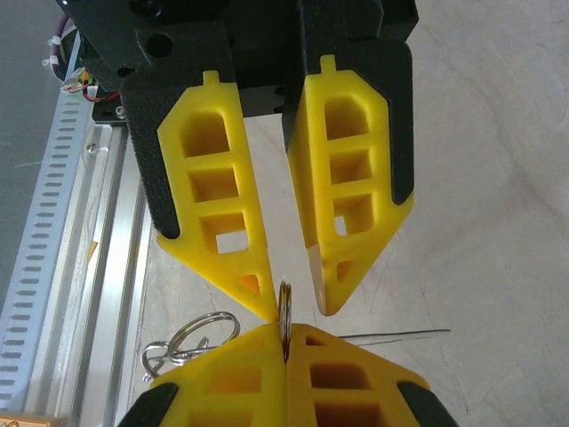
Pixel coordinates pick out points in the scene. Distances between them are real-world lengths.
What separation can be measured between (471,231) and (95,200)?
369 millimetres

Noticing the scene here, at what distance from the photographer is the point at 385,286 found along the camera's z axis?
315 mm

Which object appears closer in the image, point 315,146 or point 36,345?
point 315,146

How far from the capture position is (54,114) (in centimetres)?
38.6

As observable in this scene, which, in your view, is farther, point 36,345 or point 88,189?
point 88,189

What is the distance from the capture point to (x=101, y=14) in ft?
0.26

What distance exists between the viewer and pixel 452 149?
35.4cm

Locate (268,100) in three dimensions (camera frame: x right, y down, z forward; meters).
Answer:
(-0.004, -0.041, 0.127)

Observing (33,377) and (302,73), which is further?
(33,377)

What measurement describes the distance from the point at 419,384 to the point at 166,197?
6.6 cm

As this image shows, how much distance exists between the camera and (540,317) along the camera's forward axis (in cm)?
30.1

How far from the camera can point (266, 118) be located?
0.38 metres

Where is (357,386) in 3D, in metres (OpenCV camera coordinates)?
(0.016, 0.035, 0.070)

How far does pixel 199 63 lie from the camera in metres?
0.08

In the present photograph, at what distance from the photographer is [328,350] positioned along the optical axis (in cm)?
7.5

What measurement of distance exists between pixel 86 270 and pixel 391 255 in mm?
287

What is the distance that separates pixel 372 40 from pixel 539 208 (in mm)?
338

